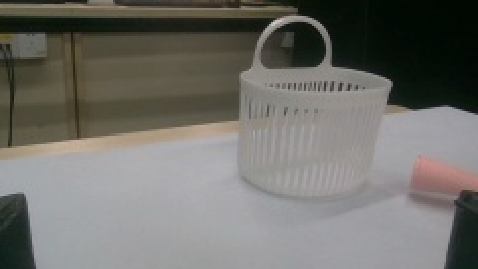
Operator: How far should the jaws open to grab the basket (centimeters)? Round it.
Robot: 12
